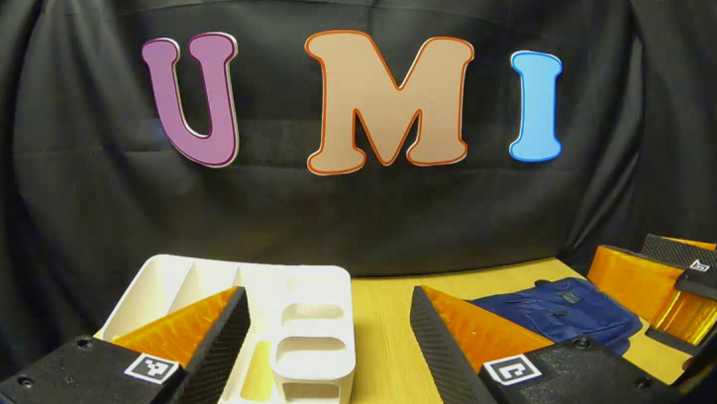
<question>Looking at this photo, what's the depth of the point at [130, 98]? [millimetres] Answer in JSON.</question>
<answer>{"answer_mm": 514}</answer>
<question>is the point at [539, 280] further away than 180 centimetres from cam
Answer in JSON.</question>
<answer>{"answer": false}</answer>
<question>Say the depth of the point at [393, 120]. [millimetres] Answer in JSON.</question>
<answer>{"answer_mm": 608}</answer>
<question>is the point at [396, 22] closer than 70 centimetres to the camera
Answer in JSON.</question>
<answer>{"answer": true}</answer>
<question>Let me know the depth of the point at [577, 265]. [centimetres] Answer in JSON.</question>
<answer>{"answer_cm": 85.0}</answer>
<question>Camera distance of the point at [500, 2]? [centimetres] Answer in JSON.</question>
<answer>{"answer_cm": 56.3}</answer>
